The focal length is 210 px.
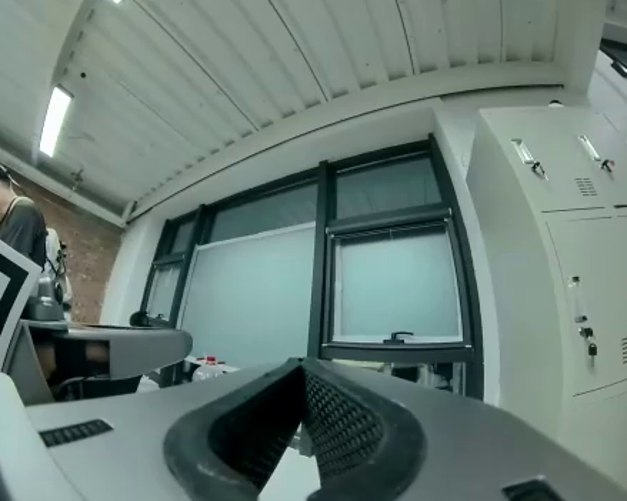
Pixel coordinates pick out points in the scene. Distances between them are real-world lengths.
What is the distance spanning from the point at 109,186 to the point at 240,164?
2.459 meters

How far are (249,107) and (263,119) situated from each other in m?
0.168

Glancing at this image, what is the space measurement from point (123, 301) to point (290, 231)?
2.372 m

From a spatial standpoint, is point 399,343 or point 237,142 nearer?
point 399,343

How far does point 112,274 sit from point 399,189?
408.2 centimetres

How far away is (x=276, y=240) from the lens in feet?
5.975

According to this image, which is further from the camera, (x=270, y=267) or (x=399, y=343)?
(x=270, y=267)

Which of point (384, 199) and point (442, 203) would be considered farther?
point (384, 199)

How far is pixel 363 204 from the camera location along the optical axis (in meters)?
1.699

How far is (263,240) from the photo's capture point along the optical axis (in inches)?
74.48

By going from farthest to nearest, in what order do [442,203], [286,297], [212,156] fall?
[212,156] > [286,297] > [442,203]

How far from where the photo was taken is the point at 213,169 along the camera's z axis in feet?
6.855

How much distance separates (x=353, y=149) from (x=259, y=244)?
1.169 m

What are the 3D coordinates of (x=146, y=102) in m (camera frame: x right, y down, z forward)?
(-1.525, -1.394, 1.439)

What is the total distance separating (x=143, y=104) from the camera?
1.457 meters

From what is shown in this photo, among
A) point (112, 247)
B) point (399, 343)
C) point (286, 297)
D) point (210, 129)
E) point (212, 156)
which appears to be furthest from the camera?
point (112, 247)

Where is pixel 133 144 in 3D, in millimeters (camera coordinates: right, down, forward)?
(-2039, -1228, 1863)

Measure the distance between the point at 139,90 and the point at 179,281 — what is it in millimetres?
1940

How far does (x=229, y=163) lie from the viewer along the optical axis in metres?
1.989

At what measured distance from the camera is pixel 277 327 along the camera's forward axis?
149.2 centimetres

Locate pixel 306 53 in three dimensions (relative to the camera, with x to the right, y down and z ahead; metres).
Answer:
(-0.033, -1.442, 1.257)

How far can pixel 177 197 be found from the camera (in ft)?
7.900

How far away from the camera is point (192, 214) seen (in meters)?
2.660
